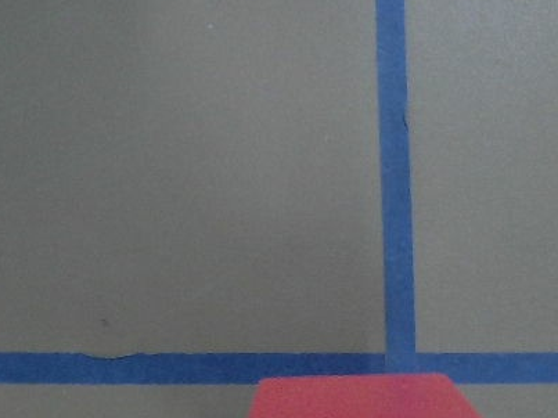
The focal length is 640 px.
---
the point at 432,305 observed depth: 21.2 cm
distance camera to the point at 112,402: 21.5 cm
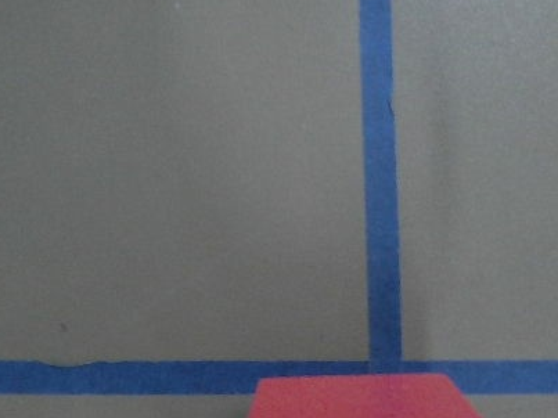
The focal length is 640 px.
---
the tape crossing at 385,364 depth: 19.4 cm
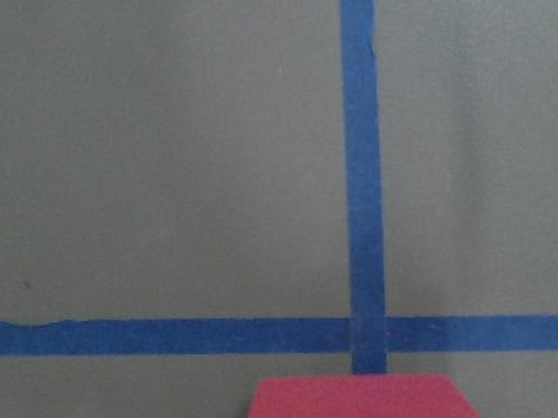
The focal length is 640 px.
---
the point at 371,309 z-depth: 18.3 cm
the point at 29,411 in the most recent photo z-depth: 18.8 cm
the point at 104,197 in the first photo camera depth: 22.1 cm
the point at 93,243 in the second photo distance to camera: 20.2 cm
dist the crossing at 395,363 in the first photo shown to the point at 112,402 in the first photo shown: 9.4 cm
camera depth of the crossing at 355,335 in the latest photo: 18.3 cm
